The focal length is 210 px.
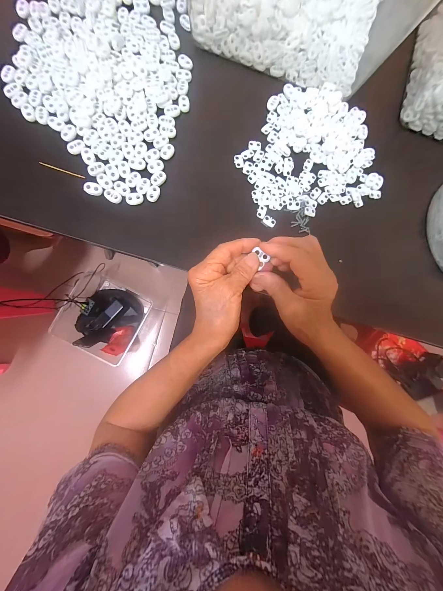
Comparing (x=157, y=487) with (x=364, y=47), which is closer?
(x=157, y=487)

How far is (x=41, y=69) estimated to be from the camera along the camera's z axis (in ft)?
0.926

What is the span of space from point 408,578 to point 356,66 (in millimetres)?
578

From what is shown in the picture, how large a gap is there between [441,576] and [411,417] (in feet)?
0.536

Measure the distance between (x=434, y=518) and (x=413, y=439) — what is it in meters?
0.082

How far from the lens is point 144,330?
39.82 inches

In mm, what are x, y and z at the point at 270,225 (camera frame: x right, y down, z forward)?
(70, -101, 308)

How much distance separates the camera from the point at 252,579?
136 millimetres

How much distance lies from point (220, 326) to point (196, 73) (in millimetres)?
368

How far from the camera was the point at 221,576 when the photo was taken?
13.1 cm

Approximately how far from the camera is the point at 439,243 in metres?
0.328

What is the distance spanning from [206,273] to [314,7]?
43.5 cm

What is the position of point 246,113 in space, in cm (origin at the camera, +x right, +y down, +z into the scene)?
(3.6, -26.9, 31.6)

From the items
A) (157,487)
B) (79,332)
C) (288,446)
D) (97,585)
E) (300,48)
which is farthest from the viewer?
(79,332)

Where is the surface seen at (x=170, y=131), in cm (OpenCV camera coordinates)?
(-7.1, -22.9, 29.9)

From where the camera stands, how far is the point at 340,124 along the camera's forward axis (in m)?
0.326

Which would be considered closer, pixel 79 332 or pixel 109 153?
pixel 109 153

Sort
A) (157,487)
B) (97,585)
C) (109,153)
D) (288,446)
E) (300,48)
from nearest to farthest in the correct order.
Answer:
(97,585) < (157,487) < (288,446) < (109,153) < (300,48)

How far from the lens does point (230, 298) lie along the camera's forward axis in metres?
0.216

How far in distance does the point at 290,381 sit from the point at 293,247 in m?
0.230

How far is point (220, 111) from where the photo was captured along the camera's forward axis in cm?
31.3

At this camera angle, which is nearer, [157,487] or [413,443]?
[157,487]

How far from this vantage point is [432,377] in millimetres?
605
